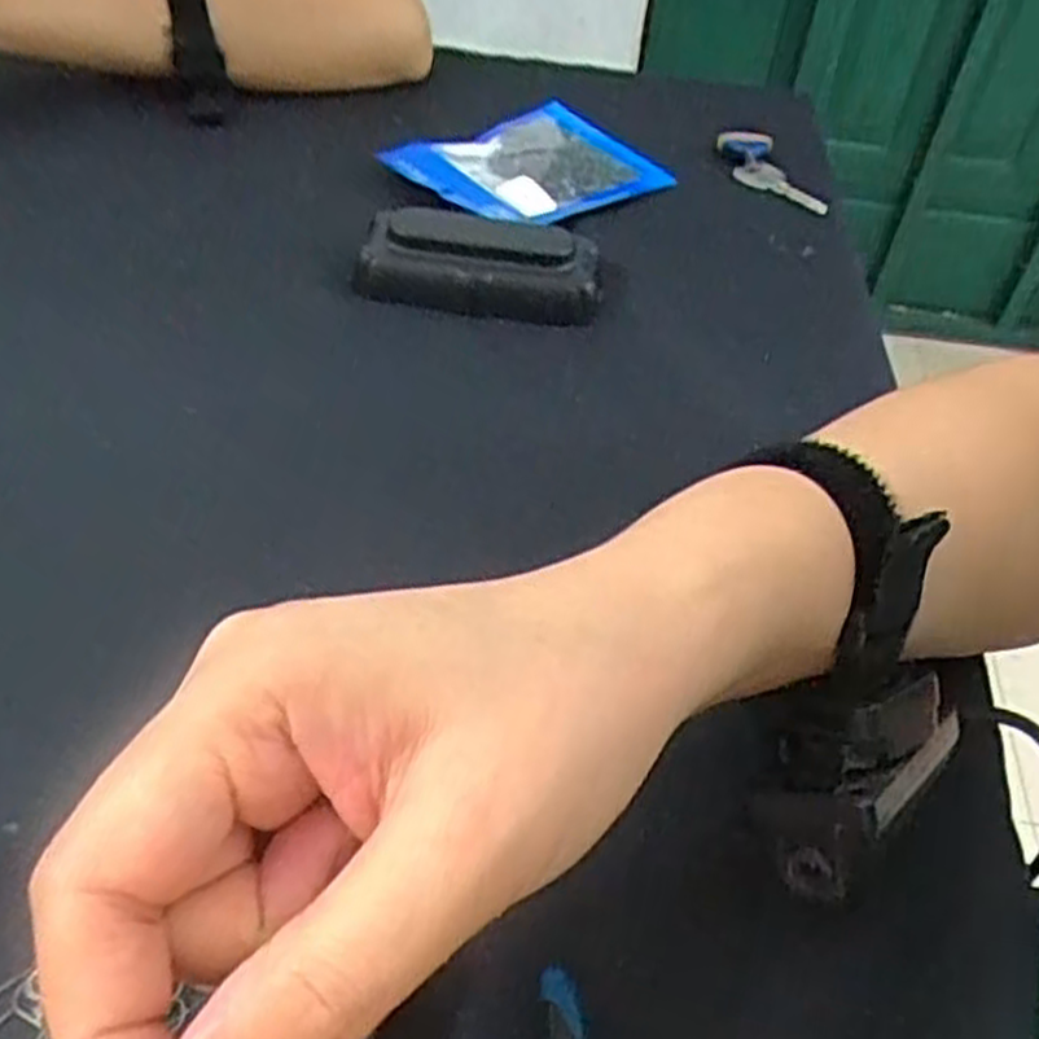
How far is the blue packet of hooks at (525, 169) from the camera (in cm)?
53.7
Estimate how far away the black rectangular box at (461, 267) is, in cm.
44.5
